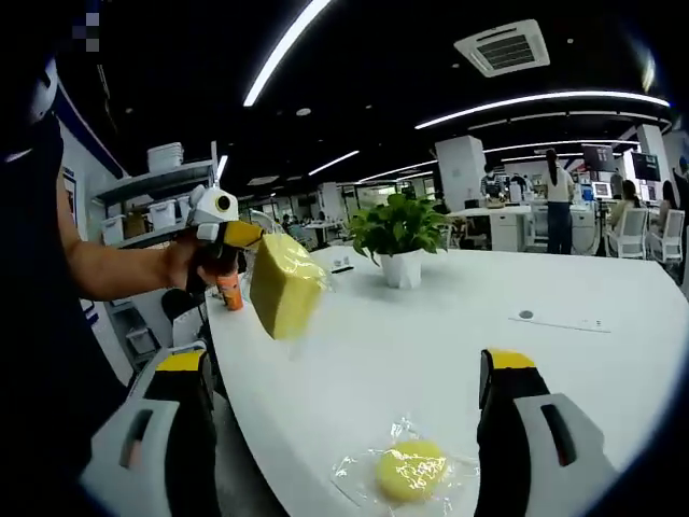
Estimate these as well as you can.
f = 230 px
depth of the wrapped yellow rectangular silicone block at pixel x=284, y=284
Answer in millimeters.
185
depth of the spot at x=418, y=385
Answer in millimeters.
329
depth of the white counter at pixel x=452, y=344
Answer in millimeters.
412
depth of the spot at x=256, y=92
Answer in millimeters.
2027
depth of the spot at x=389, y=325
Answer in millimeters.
551
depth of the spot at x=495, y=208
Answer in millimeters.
3038
